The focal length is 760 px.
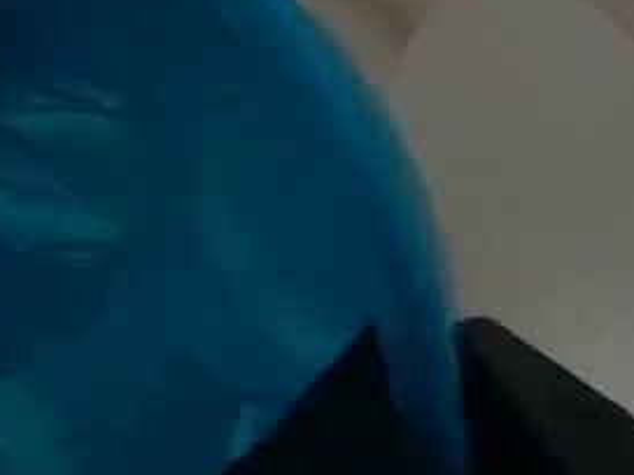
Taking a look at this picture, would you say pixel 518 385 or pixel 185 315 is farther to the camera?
pixel 185 315

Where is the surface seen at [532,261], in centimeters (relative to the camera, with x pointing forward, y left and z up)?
(21.9, -6.3, -0.7)

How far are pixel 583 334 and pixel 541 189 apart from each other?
0.043 m

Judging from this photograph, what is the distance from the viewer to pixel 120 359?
6.08 inches

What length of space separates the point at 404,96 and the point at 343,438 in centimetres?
17.7

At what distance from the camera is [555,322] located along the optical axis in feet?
0.716

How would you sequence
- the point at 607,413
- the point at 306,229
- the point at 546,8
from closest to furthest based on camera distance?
1. the point at 607,413
2. the point at 306,229
3. the point at 546,8

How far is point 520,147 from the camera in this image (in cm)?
21.8

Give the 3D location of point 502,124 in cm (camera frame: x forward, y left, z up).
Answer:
(21.9, -5.5, 3.3)

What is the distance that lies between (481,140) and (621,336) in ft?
0.226

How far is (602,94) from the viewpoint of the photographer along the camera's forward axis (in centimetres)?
20.7

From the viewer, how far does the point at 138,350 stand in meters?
0.152

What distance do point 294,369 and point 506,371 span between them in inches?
2.16

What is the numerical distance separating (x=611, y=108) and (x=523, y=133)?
2.5 cm

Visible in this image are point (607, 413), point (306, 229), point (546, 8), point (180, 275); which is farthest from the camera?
point (546, 8)

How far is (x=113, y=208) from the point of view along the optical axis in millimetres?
148

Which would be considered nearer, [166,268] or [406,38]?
[166,268]

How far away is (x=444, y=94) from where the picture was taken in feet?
0.742

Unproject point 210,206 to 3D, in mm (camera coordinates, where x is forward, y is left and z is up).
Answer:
(136, 19, 6)

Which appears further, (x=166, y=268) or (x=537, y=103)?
(x=537, y=103)

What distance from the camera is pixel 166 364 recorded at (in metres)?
0.150

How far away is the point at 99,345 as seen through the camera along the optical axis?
0.156 meters

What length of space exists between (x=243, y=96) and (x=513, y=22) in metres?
0.121
